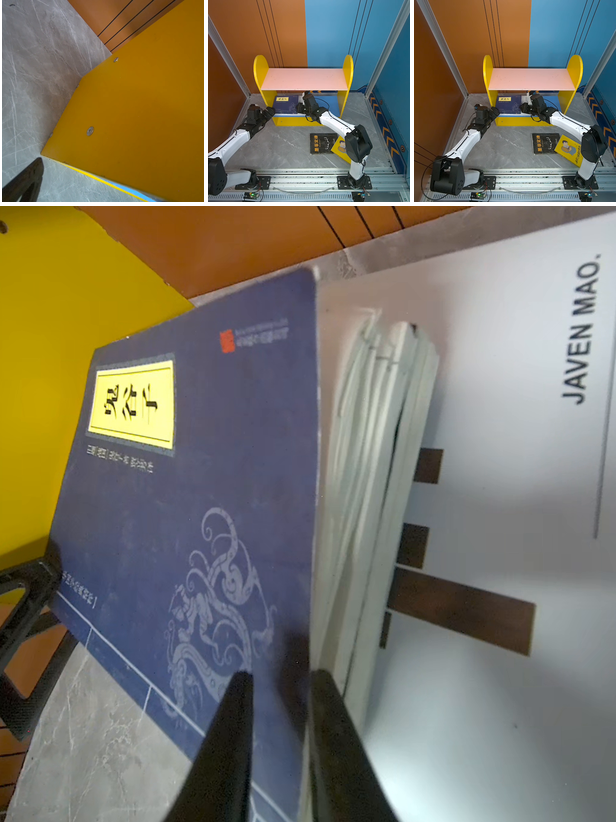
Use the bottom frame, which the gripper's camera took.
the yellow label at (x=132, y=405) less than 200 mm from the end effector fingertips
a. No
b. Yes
b. Yes
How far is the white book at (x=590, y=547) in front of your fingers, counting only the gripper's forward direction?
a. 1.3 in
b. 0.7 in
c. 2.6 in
b. 0.7 in
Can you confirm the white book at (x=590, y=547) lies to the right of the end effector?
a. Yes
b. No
a. Yes
